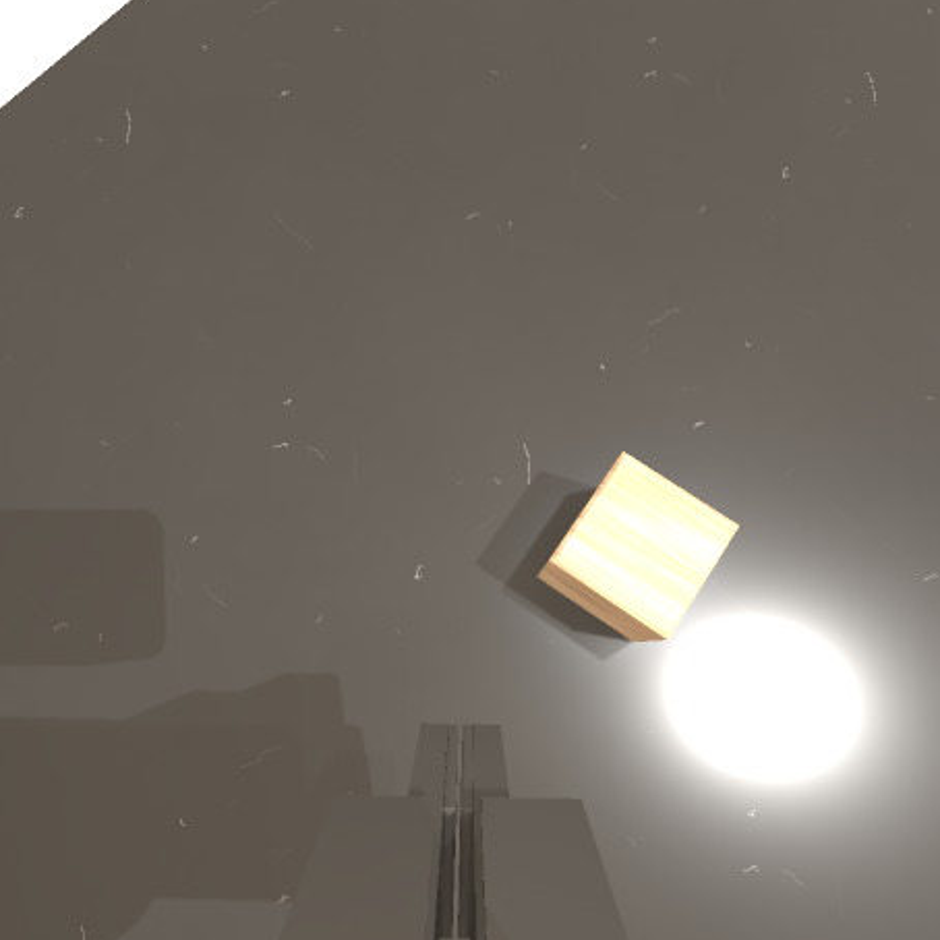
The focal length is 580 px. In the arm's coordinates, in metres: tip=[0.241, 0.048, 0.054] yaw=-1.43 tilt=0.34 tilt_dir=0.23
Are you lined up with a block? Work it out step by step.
Block: at (638, 551)
Going straight down, the gripper lands at: (468, 725)
Gap right in the picture ~ 0.049 m
Gap up in the picture ~ 0.055 m
Picture right, in the arm's axes = (cos(yaw), sin(yaw)) = (cos(-1.43), sin(-1.43)) = (0.140, -0.990)
Picture up, in the arm's axes = (-sin(yaw), cos(yaw)) = (0.990, 0.140)
Move = gap right * picture right + gap up * picture up = 0.049 * (0.140, -0.990) + 0.055 * (0.990, 0.140) = (0.061, -0.041) m
Target = tip + move = (0.241, 0.048) + (0.061, -0.041) = (0.302, 0.007) m
Length of the move = sqrt(0.061**2 + (-0.041)**2) = 0.073 m
Lined up (within 0.02 m)? 0.073 >= 0.02, so no
